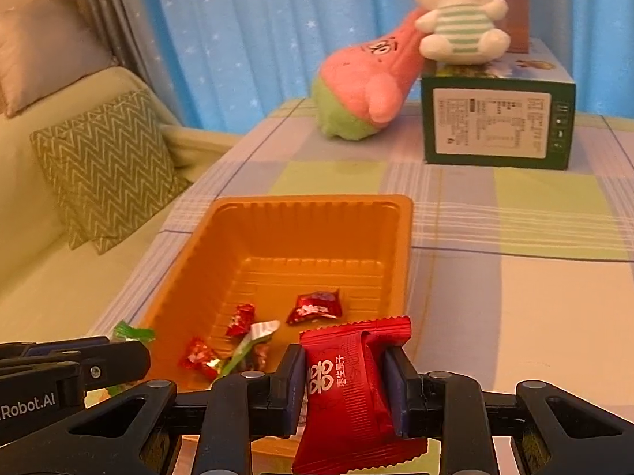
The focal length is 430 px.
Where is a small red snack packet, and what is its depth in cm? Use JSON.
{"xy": [315, 305], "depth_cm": 39.1}
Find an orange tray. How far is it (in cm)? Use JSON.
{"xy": [257, 251], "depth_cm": 47.1}
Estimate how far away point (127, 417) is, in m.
0.08
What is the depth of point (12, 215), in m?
1.00
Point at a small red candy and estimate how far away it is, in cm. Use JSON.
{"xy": [199, 357], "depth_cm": 34.8}
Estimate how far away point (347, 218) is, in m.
0.43
